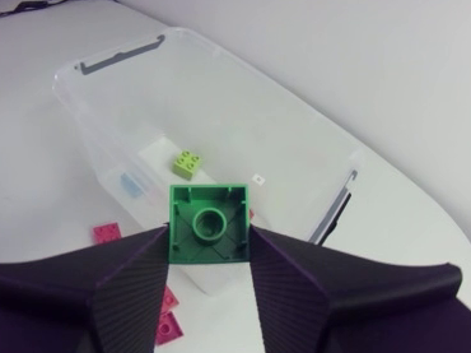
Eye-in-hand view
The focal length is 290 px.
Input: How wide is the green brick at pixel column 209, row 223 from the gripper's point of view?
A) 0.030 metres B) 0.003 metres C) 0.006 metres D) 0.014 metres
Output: A) 0.030 metres
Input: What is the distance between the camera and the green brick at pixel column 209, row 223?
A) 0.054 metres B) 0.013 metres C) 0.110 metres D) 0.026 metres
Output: C) 0.110 metres
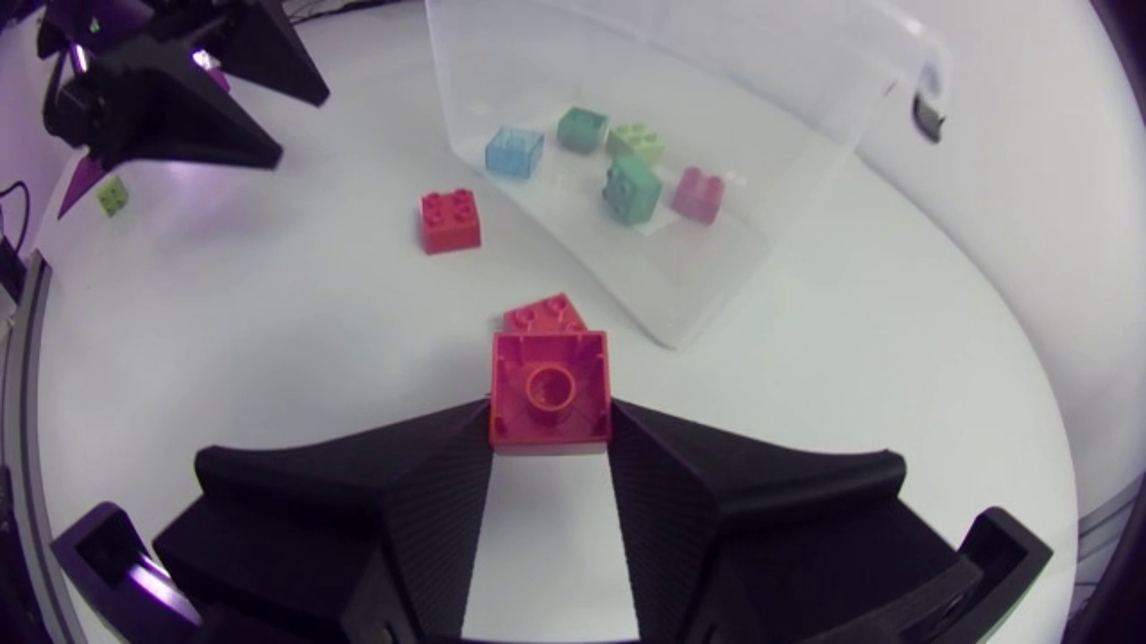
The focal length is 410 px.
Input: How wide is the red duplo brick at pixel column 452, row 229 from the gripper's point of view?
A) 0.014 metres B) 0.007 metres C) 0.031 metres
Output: C) 0.031 metres
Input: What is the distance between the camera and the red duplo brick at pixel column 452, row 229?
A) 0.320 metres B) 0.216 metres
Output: B) 0.216 metres
